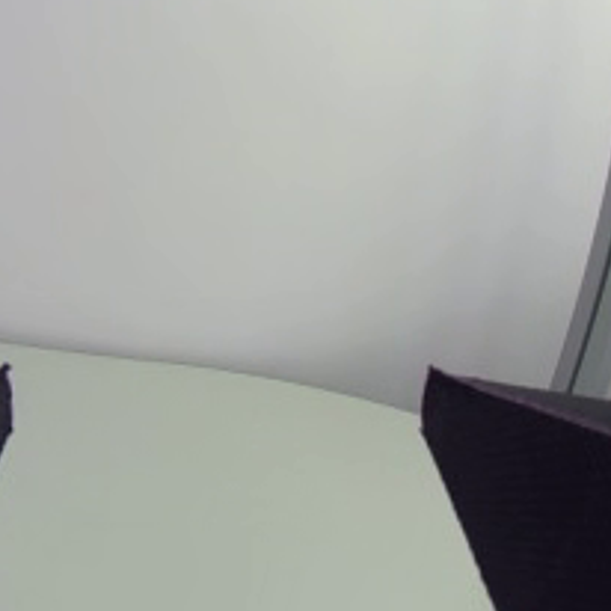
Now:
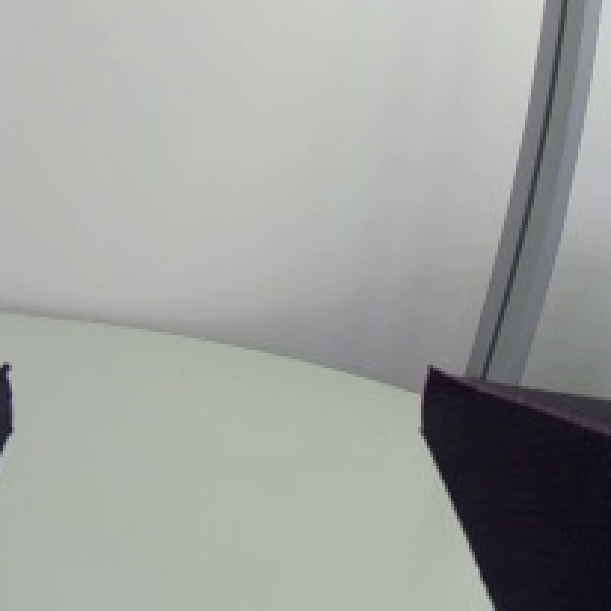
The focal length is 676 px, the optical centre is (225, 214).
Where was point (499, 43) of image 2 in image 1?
[582, 71]
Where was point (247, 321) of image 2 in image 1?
[323, 355]
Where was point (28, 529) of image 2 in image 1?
[108, 598]
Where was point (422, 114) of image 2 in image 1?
[504, 146]
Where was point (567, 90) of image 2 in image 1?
out of view
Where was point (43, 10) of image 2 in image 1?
[118, 44]
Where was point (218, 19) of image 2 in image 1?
[298, 51]
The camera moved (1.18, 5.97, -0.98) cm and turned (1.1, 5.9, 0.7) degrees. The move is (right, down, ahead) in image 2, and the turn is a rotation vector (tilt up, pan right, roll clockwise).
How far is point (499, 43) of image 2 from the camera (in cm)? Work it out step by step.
Same point in image 1: (582, 71)
Lens distortion: too large to triangulate
Depth ≈ 91.6 cm
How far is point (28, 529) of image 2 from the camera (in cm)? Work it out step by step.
Same point in image 1: (108, 598)
Lens distortion: too large to triangulate
Depth ≈ 37.8 cm
